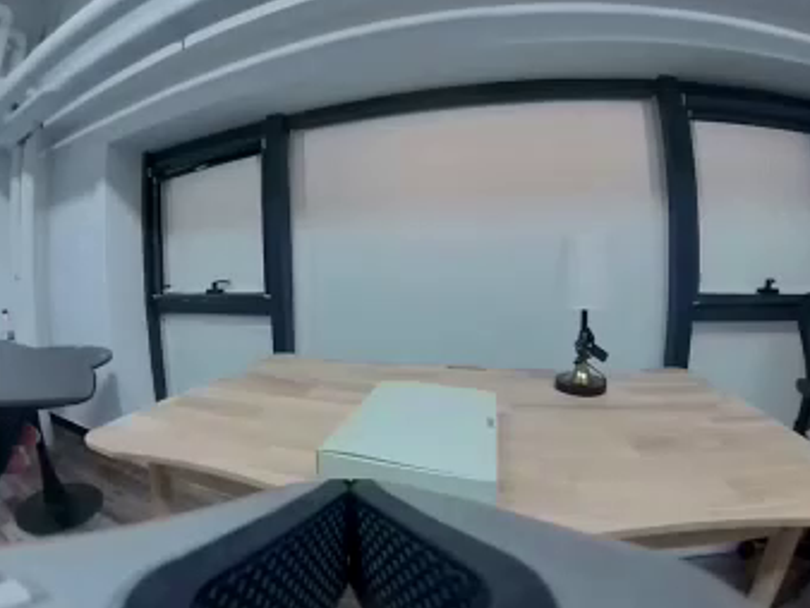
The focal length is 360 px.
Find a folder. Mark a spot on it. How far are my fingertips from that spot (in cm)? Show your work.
Where the fingertips would meet: at (336, 476), depth ≈ 10.7 cm
Folder: at (420, 432), depth ≈ 53.0 cm
Forward = object depth - fingertip depth = 53.0 - 10.7 = 42.3 cm
Right of the fingertips ≈ 10.0 cm
Down from the fingertips ≈ 13.9 cm
Total distance = sqrt(forward^2 + right^2 + down^2) = sqrt(42.3^2 + 10.0^2 + 13.9^2) = 45.6 cm
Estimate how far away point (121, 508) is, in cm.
137.8
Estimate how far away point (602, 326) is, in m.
1.215
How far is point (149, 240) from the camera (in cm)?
190.0
